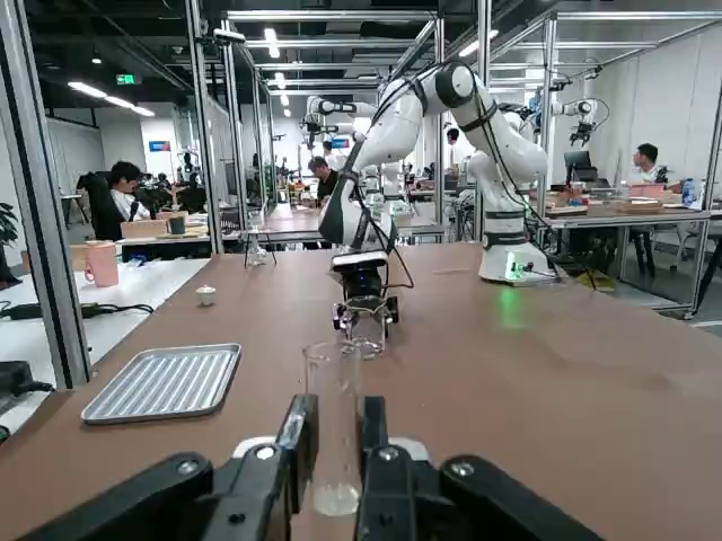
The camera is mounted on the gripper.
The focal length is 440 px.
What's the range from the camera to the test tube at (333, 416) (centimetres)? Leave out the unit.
13.9

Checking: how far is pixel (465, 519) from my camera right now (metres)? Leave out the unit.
0.096

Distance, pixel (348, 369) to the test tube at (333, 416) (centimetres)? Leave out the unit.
1.6

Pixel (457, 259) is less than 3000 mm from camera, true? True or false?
True.

